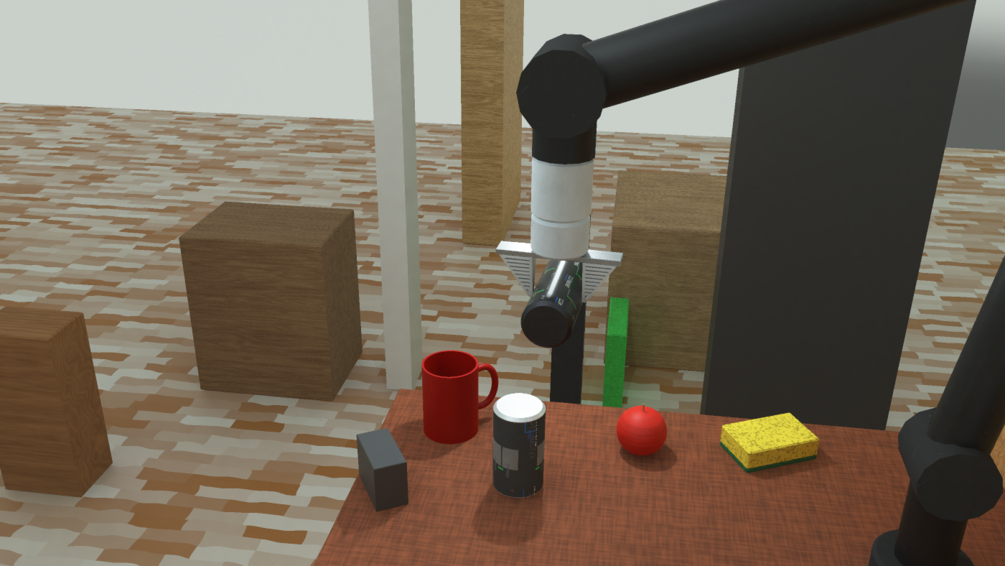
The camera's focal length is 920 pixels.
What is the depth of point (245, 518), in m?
2.139
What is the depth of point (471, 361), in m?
1.313
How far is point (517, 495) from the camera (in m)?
1.179
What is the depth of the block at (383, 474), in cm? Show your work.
Real size ≈ 10.2 cm
Edge pixels: (374, 430), (391, 508)
Size in pixels = √((391 − 374)² + (508 − 430)²) = 80 px
Depth = focal length × real size / size in pixels = 920 × 10.2 / 80 = 117.3 cm
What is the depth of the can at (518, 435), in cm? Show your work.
Real size ≈ 13.3 cm
Edge pixels: (518, 498), (519, 394)
Size in pixels = √((519 − 518)² + (498 − 394)²) = 104 px
Depth = focal length × real size / size in pixels = 920 × 13.3 / 104 = 117.7 cm
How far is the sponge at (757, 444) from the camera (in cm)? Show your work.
Real size ≈ 12.2 cm
Edge pixels: (725, 450), (814, 434)
Size in pixels = √((814 − 725)² + (450 − 434)²) = 90 px
Depth = focal length × real size / size in pixels = 920 × 12.2 / 90 = 124.7 cm
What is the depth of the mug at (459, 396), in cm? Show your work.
Real size ≈ 12.9 cm
Edge pixels: (459, 351), (459, 442)
Size in pixels = 442 − 351 = 91 px
Depth = focal length × real size / size in pixels = 920 × 12.9 / 91 = 130.4 cm
